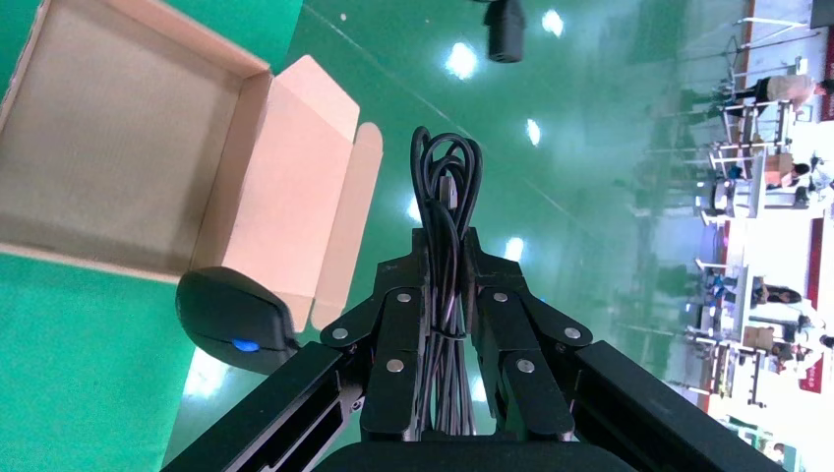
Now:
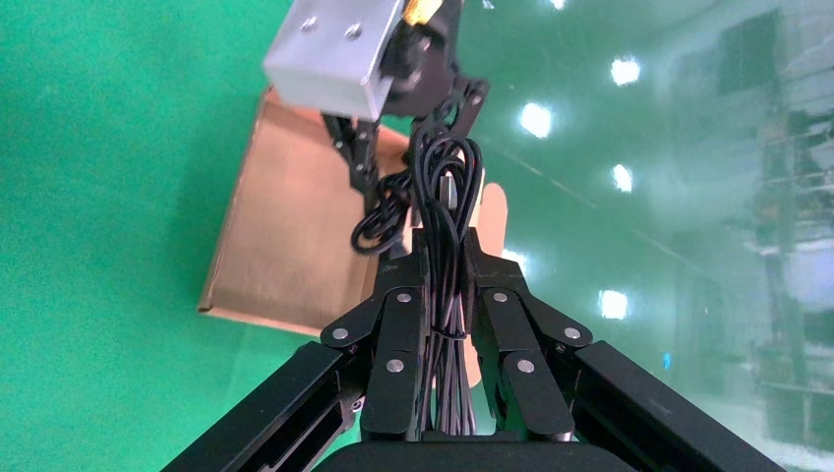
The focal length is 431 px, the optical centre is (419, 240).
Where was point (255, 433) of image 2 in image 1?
on the gripper
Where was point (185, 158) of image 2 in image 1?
out of view
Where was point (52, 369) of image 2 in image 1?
out of view
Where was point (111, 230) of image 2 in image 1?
out of view
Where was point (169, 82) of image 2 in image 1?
out of view
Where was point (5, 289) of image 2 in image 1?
out of view
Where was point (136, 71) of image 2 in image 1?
out of view
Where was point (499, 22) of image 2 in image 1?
out of view
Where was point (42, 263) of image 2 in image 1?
out of view
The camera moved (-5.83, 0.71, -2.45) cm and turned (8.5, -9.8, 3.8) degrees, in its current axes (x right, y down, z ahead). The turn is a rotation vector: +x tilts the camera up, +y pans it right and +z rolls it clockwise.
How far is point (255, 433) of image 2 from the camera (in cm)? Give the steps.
Match in image 1: it moves with the camera, so can't triangulate
Depth by eye ≈ 7.4 cm
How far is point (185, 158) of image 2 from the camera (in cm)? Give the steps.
Match in image 1: out of view, so can't triangulate
Depth by eye ≈ 40.7 cm
